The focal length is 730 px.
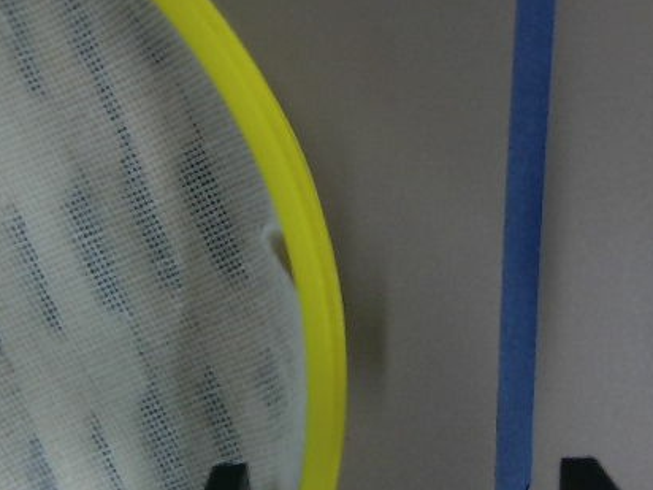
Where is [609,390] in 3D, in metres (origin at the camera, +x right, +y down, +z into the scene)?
(0.076, 0.039, 0.195)

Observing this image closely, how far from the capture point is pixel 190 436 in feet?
0.572

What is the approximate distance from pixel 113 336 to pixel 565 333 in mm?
114

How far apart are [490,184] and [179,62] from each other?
0.083m

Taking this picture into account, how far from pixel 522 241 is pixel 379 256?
0.123 feet

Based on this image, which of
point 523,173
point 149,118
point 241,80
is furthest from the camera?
point 523,173

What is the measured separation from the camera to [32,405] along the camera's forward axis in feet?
0.567

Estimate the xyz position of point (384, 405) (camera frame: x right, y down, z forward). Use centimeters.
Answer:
(1.5, 4.2, 19.4)

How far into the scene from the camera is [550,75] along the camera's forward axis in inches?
7.21

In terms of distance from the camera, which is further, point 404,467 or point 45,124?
point 404,467

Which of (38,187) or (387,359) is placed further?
(387,359)

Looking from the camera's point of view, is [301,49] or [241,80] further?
[301,49]

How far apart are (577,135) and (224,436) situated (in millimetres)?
115

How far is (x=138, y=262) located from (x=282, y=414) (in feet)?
0.158

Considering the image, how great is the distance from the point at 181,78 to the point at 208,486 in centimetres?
8.6

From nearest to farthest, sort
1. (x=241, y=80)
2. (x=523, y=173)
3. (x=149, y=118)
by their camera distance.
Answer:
(x=241, y=80), (x=149, y=118), (x=523, y=173)

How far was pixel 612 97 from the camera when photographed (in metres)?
0.184

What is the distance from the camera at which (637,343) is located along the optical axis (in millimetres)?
193

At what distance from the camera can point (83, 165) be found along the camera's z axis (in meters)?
0.165

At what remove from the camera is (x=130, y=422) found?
0.572ft

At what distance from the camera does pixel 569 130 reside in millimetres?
185

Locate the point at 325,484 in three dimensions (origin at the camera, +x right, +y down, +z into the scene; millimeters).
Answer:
(0, 46, 141)

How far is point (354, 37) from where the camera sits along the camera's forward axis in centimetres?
18.1
